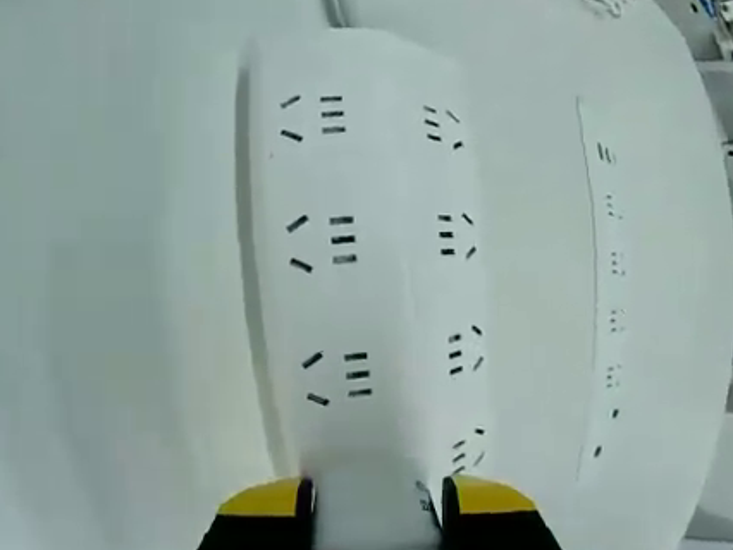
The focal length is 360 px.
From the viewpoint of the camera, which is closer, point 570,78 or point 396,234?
point 396,234

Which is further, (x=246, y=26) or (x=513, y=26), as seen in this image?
(x=513, y=26)

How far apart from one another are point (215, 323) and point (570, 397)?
0.723 feet

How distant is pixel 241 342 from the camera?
13.5 centimetres

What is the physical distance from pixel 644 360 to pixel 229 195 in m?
0.34

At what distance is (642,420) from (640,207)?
207mm

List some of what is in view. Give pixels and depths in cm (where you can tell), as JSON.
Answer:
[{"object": "white desk", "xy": [36, 291]}, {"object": "white power strip", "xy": [372, 256], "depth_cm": 12.4}]

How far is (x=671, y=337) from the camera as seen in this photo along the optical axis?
0.28m

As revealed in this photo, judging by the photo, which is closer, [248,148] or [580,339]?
[248,148]

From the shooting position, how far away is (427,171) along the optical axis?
13.4 centimetres

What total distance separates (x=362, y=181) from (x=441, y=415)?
9.4 cm

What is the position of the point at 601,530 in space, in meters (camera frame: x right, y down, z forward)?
(0.245, 0.255, 0.247)

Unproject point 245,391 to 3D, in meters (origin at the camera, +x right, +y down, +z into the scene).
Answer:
(-0.049, 0.045, 0.135)

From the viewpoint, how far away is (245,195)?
5.37 inches

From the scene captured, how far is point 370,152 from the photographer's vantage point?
0.411 feet

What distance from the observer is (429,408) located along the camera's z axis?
0.428 ft

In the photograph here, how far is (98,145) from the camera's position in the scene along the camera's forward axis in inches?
4.46

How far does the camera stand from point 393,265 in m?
0.13
